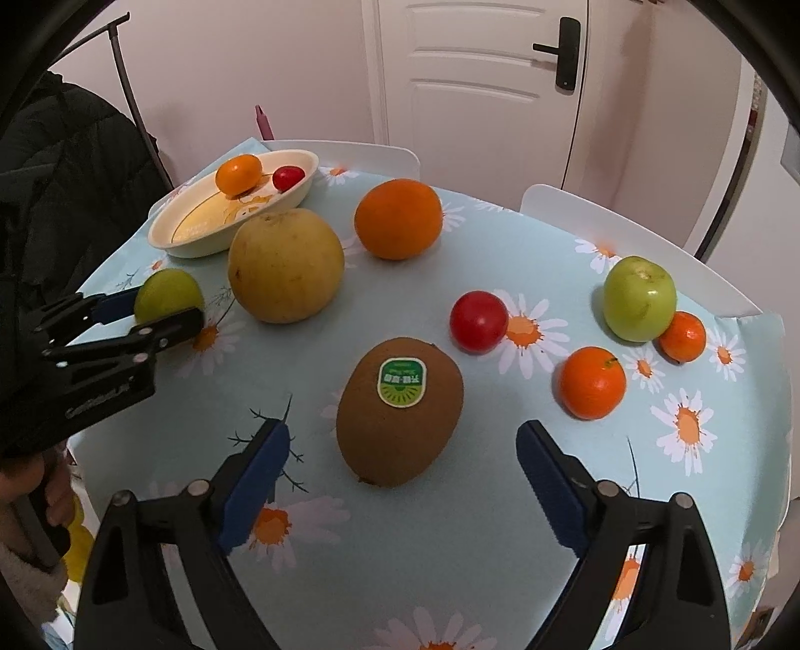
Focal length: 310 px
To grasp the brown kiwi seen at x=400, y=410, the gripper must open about 4.6 cm.
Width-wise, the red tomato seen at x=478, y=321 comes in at 3.0 cm.
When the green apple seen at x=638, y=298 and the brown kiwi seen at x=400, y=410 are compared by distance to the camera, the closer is the brown kiwi.
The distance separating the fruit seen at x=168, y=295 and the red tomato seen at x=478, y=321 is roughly 17.8 cm.
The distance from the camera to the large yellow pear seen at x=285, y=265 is 14.5 cm.
